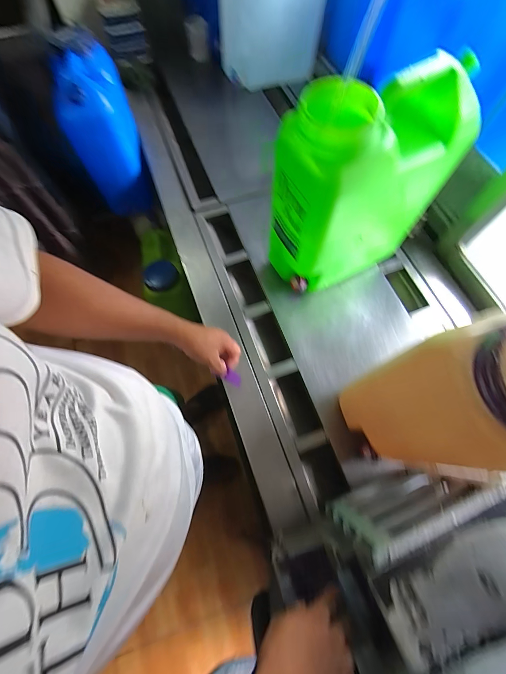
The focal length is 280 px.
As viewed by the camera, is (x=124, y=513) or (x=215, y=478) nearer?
(x=124, y=513)

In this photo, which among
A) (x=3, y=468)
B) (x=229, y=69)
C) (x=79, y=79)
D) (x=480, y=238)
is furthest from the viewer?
(x=229, y=69)

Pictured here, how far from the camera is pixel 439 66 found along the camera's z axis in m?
0.408

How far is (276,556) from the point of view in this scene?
452mm

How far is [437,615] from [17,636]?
40.2cm

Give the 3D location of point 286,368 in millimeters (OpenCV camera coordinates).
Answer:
(81, 76, 677)

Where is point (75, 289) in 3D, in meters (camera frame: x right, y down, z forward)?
(-0.218, -0.058, 0.345)

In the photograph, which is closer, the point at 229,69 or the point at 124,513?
the point at 124,513

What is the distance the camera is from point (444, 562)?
0.334 m

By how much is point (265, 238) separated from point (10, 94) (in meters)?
0.846

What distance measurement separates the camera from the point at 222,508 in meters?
1.045

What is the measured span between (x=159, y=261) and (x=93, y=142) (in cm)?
39.4

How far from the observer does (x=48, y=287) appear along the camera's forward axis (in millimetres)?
327

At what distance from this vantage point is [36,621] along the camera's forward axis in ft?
0.558

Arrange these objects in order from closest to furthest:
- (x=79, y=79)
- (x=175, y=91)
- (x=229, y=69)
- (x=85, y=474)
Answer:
(x=85, y=474) → (x=79, y=79) → (x=229, y=69) → (x=175, y=91)

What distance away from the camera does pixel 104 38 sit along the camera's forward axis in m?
1.056

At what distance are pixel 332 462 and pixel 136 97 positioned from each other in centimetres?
134.8

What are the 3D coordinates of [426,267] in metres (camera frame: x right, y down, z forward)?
(0.476, -0.191, 0.775)

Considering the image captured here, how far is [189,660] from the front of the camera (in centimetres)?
92.0

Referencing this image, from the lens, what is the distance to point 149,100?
1043 millimetres

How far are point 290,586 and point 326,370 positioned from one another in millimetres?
405

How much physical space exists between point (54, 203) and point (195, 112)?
0.739 m
